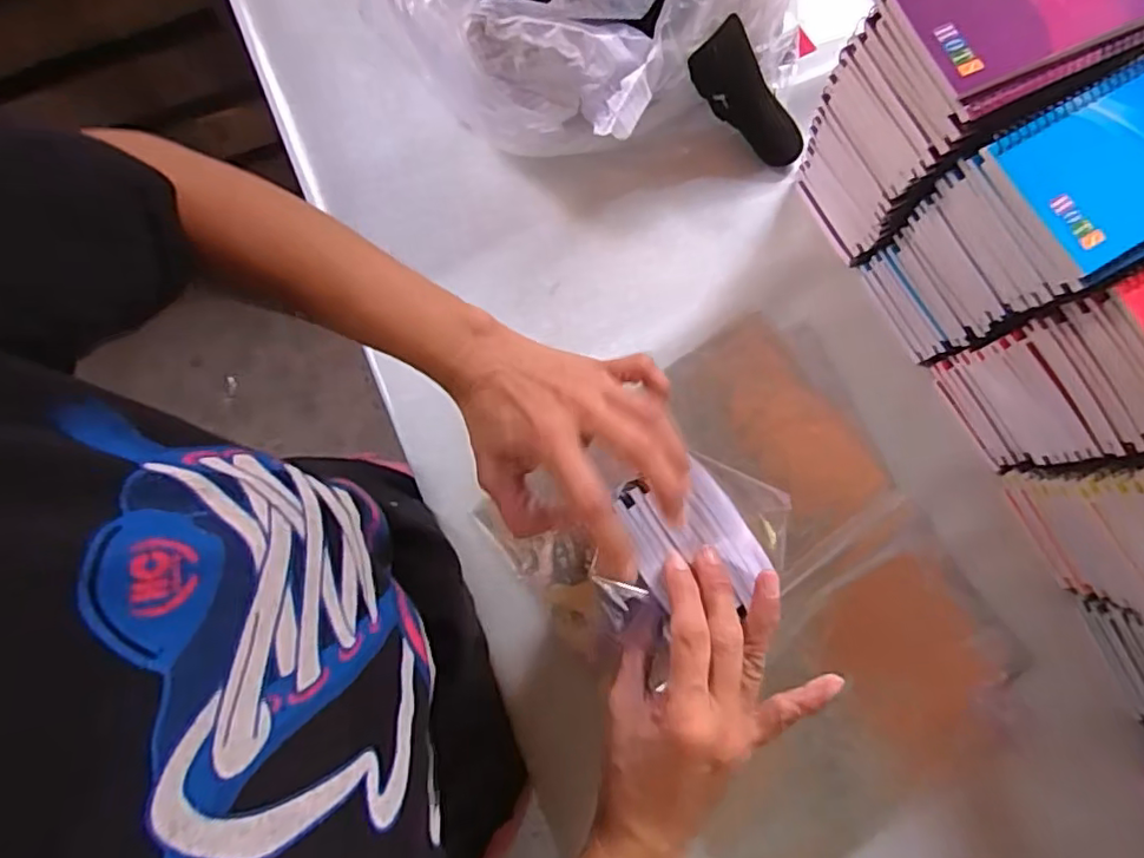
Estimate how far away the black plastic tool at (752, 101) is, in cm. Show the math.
Opposite edges: (713, 31), (787, 169)
True size parallel to the image plane ≈ 12.7 cm
Apparent size = sqrt((787 - 713)^2 + (169 - 31)^2) = 157 px
Focal length ≈ 660 px
Depth = focal length * true size / apparent size = 660 * 12.7 / 157 = 53.4 cm
